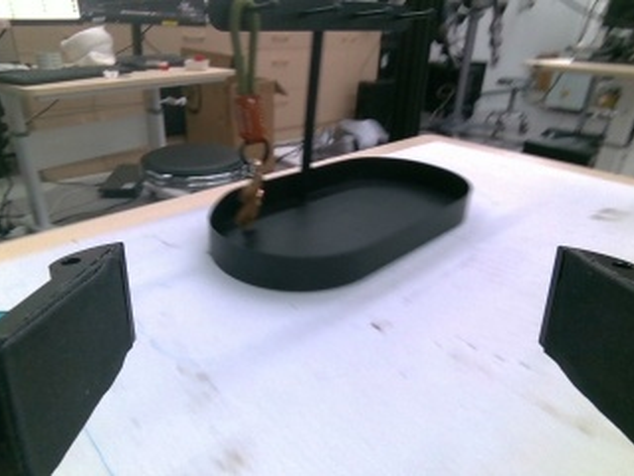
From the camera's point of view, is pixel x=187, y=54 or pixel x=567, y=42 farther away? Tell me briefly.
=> When pixel x=567, y=42 and pixel x=187, y=54 are compared by camera distance, the farther is pixel x=567, y=42.
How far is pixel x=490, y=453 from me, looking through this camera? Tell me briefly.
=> Seen from the camera, pixel x=490, y=453 lies at a depth of 0.20 m.
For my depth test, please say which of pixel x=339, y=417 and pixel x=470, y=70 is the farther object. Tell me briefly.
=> Between pixel x=339, y=417 and pixel x=470, y=70, the greater distance from the camera belongs to pixel x=470, y=70.
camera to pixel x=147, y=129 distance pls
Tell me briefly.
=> The distance from the camera to pixel x=147, y=129 is 1.87 m.
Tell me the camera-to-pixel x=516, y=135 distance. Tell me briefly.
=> The distance from the camera to pixel x=516, y=135 is 3.84 m.
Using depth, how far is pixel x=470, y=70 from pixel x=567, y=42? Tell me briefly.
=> Pixel x=470, y=70 and pixel x=567, y=42 are 0.94 m apart.
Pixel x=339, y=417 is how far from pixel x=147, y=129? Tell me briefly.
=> Pixel x=339, y=417 lies at a distance from pixel x=147, y=129 of about 1.91 m.
